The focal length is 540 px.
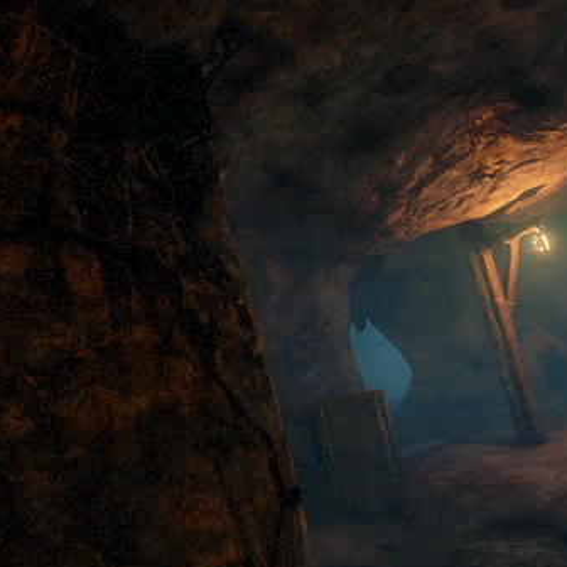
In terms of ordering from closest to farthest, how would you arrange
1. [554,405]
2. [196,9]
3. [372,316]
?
[196,9] → [554,405] → [372,316]

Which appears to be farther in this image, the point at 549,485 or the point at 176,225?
the point at 549,485

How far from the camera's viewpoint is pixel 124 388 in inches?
103

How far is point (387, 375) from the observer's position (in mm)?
26717

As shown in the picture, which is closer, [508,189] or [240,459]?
[240,459]

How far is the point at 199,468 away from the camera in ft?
8.64

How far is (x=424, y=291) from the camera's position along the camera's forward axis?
18264mm

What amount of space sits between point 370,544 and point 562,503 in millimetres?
2560

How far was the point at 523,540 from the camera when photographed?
20.2 feet

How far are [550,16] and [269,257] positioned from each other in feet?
25.8

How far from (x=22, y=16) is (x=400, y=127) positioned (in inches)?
220

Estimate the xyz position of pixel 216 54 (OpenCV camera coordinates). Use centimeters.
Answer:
(-57, -183, 441)

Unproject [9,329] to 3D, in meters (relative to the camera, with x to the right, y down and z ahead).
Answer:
(-1.30, 0.22, 2.38)

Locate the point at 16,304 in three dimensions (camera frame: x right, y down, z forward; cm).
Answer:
(-127, 10, 239)

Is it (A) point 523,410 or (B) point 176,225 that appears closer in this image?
(B) point 176,225

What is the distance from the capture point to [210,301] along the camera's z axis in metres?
3.08

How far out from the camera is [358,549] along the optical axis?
6.90 metres

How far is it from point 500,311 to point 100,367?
1045 cm

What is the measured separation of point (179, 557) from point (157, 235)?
66.5 inches

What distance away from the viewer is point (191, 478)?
260 cm

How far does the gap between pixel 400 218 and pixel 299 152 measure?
2.87 meters

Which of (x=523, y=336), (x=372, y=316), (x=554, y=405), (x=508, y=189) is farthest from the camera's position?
(x=372, y=316)

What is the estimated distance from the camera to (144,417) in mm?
2607
